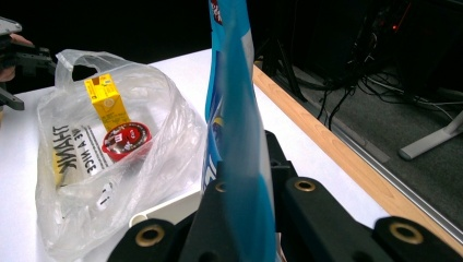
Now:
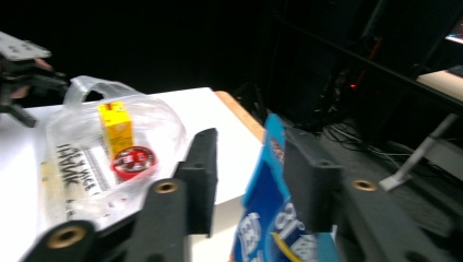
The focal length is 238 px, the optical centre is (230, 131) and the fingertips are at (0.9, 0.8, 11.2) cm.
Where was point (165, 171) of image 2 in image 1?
[156, 149]
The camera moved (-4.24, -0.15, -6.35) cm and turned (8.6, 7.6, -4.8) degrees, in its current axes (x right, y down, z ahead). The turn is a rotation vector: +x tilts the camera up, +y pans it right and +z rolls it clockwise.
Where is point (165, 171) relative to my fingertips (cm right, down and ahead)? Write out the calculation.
Same point in image 1: (156, 149)
Lens distortion: small
Corrected for the turn = (156, 149) rotated by (-8.6, -7.6, 4.8) degrees = (115, 179)
Disparity in x = 115 - 165 = -50 px
Pixels from centre = 115 - 230 = -115 px
Depth = (focal length * move right - pixels from centre * move ahead) / disparity = (238 * (-4.24) - (-115) * (-6.35)) / (-50) = (-1009.12 - 730.25) / (-50) = -1739.37 / (-50) = 34.8 cm
Right of the camera = (x - centre x) * depth / focal length = (165 - 230) * 34.8 / 238 = -9.5 cm
Down from the camera = (y - centre y) * depth / focal length = (171 - 131) * 34.8 / 238 = 5.8 cm
From the fingertips = (right, down, depth) - fingertips = (-9.5, 5.8, 34.8) - (0.9, 0.8, 11.2) = (-10.4, 5.0, 23.6) cm
Between the fingers? no
